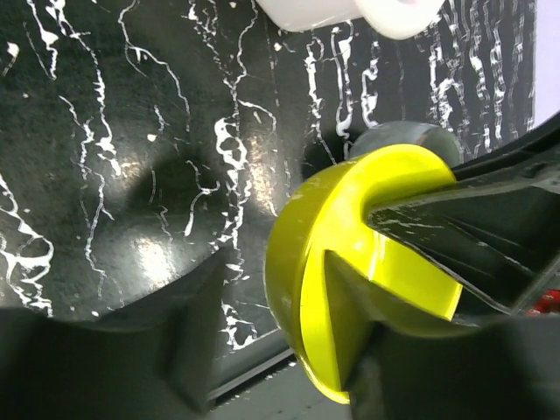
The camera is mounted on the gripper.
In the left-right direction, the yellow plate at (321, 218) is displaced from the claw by 0.6 inches right.
